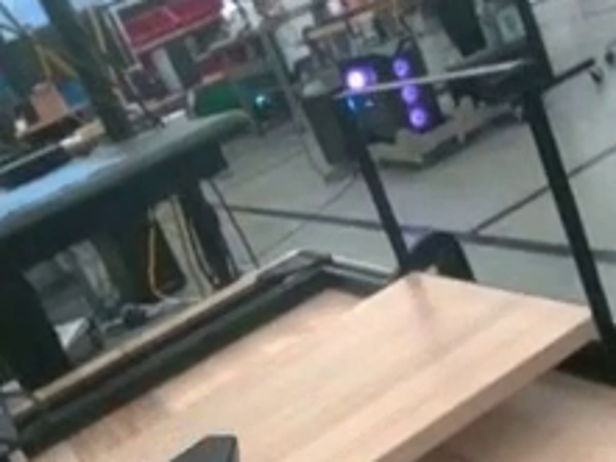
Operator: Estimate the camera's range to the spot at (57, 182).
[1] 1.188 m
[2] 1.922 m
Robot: [1]
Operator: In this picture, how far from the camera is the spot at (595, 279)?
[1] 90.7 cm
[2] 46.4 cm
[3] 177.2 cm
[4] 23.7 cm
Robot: [2]
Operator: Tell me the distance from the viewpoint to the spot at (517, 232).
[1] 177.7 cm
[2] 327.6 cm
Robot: [2]
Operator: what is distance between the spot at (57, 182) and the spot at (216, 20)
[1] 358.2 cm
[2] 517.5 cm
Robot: [1]
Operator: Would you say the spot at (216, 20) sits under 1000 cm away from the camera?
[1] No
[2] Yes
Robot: [2]
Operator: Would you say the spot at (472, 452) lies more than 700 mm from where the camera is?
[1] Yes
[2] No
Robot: [2]
